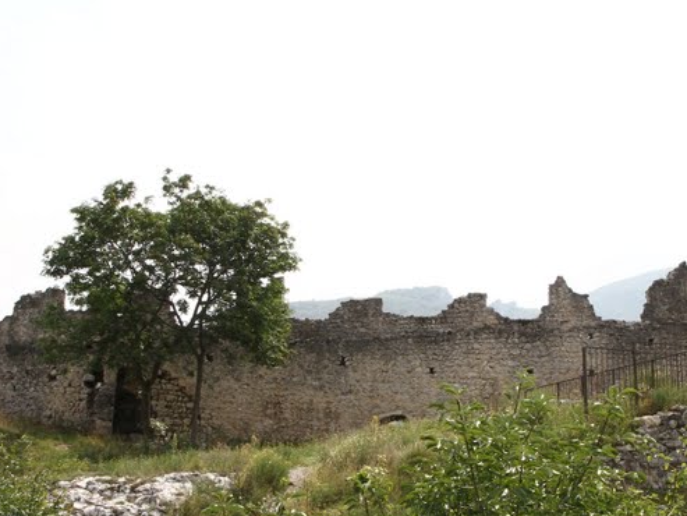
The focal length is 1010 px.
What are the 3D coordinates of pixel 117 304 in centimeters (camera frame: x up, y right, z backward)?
(-105, -494, -2310)

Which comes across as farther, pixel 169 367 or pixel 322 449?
pixel 169 367

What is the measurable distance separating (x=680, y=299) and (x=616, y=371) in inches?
432

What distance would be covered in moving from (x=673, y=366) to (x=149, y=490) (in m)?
8.47

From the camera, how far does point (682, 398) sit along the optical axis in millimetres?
12580

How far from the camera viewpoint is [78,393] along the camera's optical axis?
92.0 ft

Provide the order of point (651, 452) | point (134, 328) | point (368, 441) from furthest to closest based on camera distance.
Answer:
point (134, 328) → point (368, 441) → point (651, 452)

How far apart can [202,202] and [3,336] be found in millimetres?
9656

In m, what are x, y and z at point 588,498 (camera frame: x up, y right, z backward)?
(-1.11, 1.12, -4.53)

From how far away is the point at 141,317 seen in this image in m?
24.0

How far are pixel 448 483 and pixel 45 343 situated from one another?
69.6 ft

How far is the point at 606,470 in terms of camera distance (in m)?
4.71

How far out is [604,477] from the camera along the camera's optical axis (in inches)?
184

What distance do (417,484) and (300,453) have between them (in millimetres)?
14869

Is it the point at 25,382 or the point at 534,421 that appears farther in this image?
the point at 25,382

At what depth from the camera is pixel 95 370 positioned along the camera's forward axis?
1063 inches

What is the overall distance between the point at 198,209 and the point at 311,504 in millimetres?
12436

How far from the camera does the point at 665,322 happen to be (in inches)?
938

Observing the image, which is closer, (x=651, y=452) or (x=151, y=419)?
(x=651, y=452)

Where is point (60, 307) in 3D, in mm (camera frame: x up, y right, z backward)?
(-1190, -6646, -24966)

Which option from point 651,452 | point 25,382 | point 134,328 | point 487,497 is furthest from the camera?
point 25,382

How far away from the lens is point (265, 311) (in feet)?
77.8

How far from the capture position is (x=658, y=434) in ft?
38.5
